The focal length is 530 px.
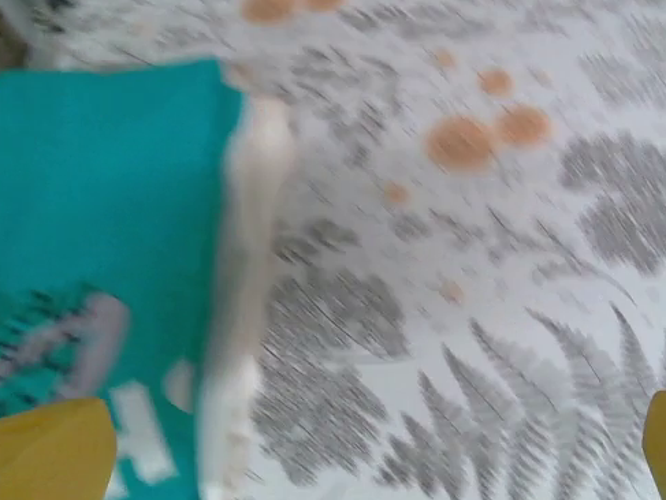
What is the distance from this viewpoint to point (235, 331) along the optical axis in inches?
9.80

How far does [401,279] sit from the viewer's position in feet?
0.930

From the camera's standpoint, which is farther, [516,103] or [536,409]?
[516,103]

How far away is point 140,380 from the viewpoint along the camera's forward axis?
0.627ft

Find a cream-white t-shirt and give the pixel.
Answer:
(255, 239)

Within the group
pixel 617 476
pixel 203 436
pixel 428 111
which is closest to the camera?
pixel 203 436

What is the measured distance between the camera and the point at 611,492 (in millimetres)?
230

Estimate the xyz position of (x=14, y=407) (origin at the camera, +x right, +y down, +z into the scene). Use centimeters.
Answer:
(-11.0, 5.5, 19.3)

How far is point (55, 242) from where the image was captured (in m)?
0.224

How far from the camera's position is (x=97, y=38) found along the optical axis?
389mm

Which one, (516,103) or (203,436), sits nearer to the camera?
(203,436)

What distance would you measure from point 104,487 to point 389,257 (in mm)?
208

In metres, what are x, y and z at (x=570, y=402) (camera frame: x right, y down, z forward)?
(0.113, 0.072, 0.248)

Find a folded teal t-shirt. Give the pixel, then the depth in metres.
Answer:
(55, 217), 0.228 metres

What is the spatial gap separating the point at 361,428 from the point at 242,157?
148mm

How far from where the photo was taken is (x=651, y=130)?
11.96 inches

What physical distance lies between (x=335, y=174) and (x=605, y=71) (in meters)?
0.187

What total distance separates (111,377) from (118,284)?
3.6 cm

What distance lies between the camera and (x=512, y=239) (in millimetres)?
285
